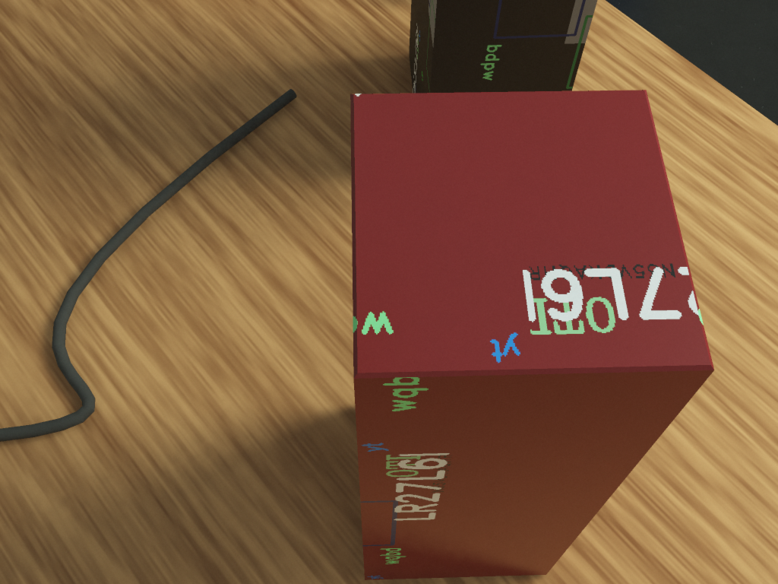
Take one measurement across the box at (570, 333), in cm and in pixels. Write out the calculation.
Real size ≈ 7.0 cm
Opposite edges: (353, 337), (704, 332)
Size in pixels = √((704 - 353)² + (337 - 332)²) = 351 px
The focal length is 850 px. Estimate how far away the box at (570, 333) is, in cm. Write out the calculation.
Depth = focal length · real size / size in pixels = 850 · 7.0 / 351 = 17.0 cm
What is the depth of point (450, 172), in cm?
18.7
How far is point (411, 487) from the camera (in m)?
0.225
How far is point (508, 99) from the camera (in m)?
0.198
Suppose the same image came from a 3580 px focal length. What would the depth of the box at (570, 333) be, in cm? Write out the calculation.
Depth = focal length · real size / size in pixels = 3580 · 7.0 / 351 = 71.4 cm
